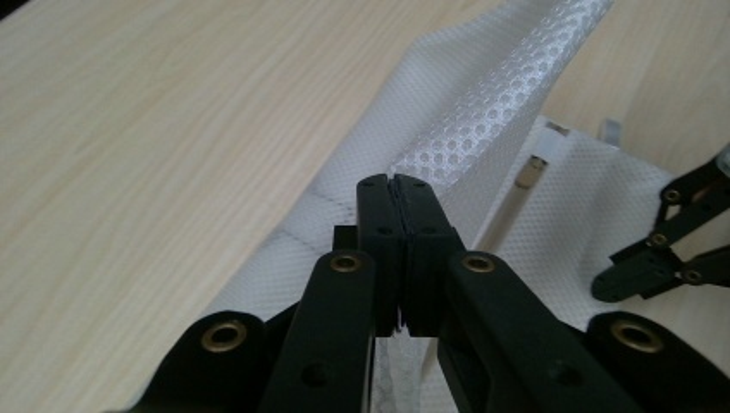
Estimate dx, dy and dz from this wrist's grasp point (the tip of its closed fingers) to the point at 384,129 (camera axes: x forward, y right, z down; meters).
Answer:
(0.151, 0.004, -0.056)

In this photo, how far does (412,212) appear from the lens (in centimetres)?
9.0

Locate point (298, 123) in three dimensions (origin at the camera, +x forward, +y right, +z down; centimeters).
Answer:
(27.5, -4.9, -6.2)

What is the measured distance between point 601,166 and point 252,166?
24.2cm

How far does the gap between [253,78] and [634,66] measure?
30.0cm

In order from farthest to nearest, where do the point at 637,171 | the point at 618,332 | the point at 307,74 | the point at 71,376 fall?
the point at 307,74, the point at 637,171, the point at 71,376, the point at 618,332

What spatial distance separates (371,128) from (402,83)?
4.5 centimetres

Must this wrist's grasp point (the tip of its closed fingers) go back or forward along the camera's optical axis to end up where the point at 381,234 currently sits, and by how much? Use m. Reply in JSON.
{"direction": "back", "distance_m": 0.028}

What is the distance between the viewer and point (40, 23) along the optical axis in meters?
0.327

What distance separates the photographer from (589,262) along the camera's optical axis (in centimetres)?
22.7

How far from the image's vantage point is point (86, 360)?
0.692 ft

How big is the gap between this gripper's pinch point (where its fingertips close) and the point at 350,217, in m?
0.123

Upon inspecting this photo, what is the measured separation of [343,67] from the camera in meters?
0.296

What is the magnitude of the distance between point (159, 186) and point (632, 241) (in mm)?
312

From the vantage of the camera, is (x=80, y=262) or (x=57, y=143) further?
(x=57, y=143)

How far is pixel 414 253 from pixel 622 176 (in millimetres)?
238

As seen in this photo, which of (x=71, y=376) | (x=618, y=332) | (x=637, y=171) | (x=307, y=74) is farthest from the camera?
(x=307, y=74)

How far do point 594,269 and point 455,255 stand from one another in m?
0.192

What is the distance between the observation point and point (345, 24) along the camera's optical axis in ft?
1.037

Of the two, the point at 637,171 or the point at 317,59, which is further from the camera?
the point at 317,59

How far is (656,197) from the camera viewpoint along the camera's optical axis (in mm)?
244

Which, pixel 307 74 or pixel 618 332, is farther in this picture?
pixel 307 74

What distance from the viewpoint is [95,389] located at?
0.205 metres

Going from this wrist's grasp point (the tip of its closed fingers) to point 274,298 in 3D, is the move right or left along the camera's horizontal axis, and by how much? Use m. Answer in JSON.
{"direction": "left", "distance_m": 0.062}

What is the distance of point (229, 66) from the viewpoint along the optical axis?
300mm

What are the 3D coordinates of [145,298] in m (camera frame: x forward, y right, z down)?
(0.225, -0.133, 0.055)

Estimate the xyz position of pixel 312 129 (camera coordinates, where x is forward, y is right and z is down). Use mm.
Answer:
(272, -38, -56)
